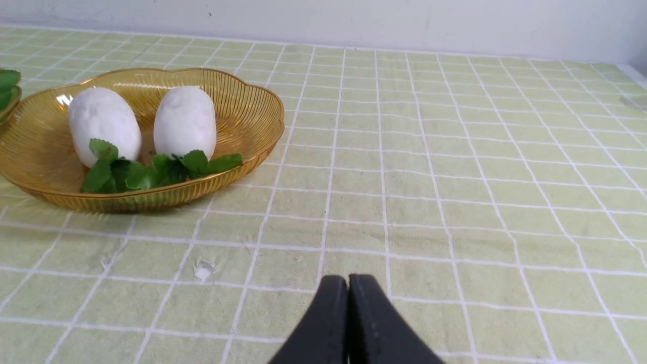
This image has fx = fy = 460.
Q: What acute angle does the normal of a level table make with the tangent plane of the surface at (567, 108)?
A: 90°
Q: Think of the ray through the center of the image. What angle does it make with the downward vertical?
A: 56°
